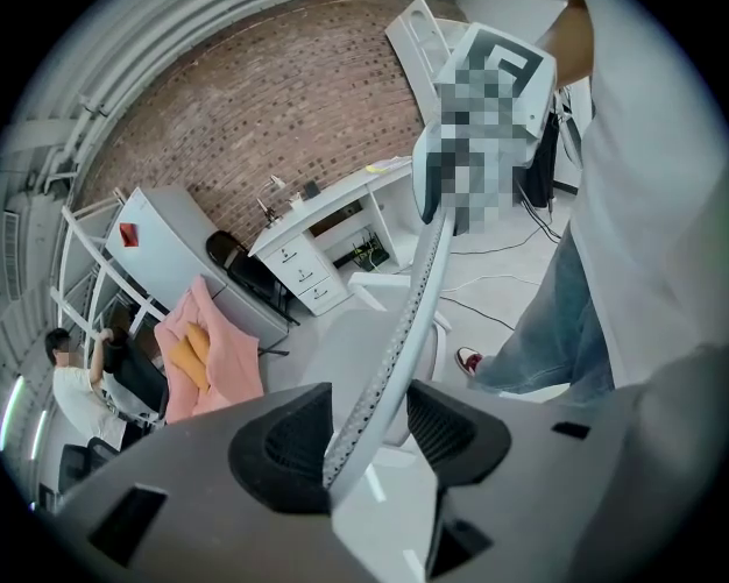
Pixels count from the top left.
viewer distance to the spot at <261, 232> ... 1.4m
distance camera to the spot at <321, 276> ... 1.3m
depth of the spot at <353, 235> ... 1.7m
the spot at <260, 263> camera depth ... 1.4m
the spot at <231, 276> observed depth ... 1.1m
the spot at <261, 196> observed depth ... 1.3m
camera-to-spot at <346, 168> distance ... 1.4m
